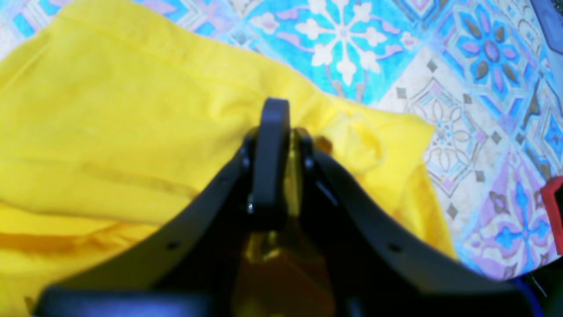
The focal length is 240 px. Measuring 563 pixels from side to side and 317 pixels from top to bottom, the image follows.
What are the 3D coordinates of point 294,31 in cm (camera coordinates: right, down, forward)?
(0.7, -7.6, 14.4)

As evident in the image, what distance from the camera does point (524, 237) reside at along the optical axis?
16.0 centimetres

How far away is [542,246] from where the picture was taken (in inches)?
6.40

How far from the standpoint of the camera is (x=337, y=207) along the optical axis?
74mm

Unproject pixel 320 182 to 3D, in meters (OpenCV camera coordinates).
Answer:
(0.014, 0.008, 0.086)

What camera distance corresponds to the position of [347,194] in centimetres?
7.5

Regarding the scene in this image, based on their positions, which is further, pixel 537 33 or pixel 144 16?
pixel 537 33

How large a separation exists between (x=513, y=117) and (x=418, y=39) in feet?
0.301

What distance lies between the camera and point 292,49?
142 millimetres

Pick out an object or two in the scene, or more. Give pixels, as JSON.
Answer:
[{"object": "T-shirt", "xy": [110, 110]}]

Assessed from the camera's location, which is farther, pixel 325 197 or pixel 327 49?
pixel 327 49

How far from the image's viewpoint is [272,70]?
4.96 inches

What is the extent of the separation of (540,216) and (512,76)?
104 mm

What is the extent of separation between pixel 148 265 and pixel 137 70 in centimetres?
10.4

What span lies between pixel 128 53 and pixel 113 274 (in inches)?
4.59

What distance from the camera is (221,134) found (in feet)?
0.370

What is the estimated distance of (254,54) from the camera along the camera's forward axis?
132mm
